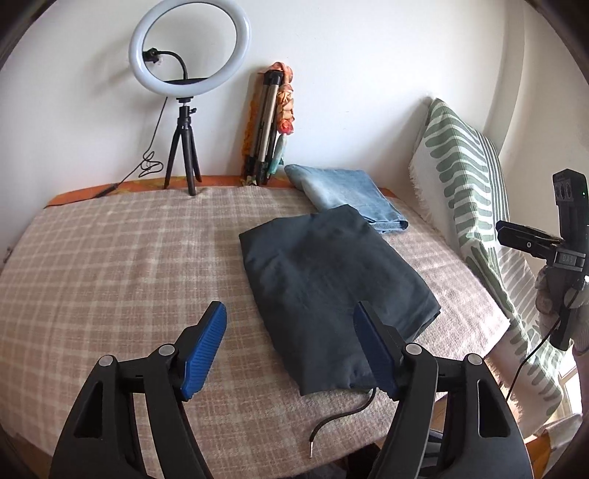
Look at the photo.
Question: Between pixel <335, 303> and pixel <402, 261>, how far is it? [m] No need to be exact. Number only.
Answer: 0.15

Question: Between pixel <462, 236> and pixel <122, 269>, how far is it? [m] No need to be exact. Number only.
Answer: 0.83

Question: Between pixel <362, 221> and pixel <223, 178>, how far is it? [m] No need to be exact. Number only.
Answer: 0.38

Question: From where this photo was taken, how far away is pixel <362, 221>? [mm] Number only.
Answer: 409

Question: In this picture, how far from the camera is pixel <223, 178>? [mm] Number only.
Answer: 565

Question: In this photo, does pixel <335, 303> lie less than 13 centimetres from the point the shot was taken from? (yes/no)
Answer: no

